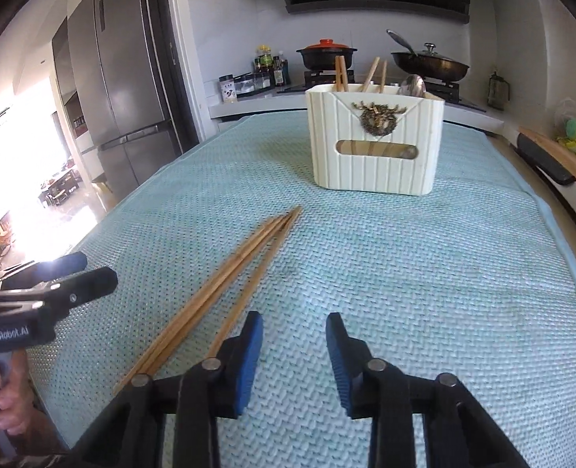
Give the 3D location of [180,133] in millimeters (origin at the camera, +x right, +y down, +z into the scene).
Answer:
(-431, -411, 852)

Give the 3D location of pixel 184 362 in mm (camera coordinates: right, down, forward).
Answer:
(-77, 92, 148)

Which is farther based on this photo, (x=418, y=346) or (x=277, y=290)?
(x=277, y=290)

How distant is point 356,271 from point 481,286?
0.393 ft

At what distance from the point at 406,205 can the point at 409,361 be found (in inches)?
7.55

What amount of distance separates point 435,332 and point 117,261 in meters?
0.345

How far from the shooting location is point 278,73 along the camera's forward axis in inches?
41.28

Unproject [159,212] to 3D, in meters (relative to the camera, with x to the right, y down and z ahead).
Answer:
(-0.194, -0.036, 0.332)

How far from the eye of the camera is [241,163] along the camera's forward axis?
1.343ft

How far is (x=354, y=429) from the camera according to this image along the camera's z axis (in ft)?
0.334

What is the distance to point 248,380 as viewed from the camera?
2.94 inches

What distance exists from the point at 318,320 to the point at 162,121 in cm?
103.5

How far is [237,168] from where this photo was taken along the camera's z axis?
0.402 metres

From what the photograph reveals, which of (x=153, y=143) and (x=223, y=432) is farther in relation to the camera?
(x=153, y=143)

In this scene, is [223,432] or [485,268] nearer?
[223,432]

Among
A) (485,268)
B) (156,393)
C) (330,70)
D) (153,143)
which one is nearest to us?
(156,393)

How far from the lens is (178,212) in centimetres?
32.2

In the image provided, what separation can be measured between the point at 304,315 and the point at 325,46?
974 millimetres

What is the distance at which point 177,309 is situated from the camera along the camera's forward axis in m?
0.189

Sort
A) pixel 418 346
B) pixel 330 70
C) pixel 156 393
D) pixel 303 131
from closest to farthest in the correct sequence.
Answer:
pixel 156 393 < pixel 418 346 < pixel 303 131 < pixel 330 70

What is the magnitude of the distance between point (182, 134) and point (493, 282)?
1028 millimetres

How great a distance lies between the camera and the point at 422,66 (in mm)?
612

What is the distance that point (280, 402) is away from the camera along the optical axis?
0.122 meters
